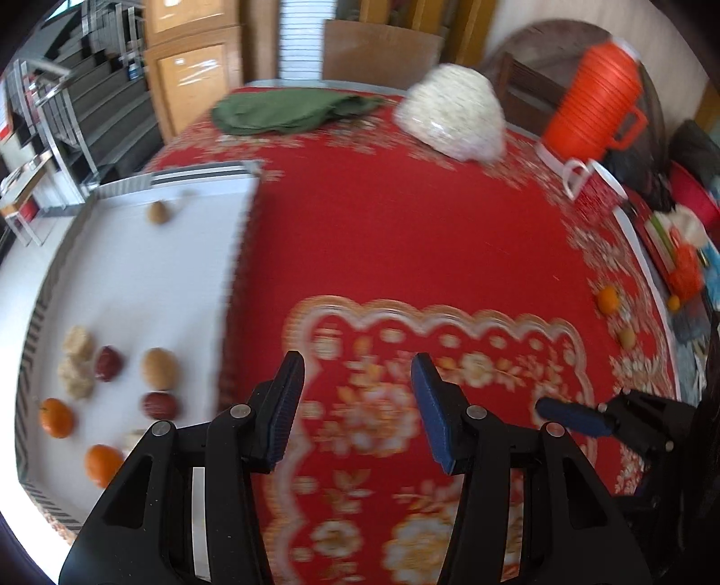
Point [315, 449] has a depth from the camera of 15.0 cm.
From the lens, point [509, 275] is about 23.9 cm away.
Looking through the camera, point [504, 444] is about 6.0 cm away.
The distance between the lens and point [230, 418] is 7.2 cm.
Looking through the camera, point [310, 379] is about 17.3 cm away.
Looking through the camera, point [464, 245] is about 25.0 cm away.
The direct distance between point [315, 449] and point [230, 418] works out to 9.8 cm.
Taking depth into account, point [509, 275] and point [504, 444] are 21.7 cm apart.
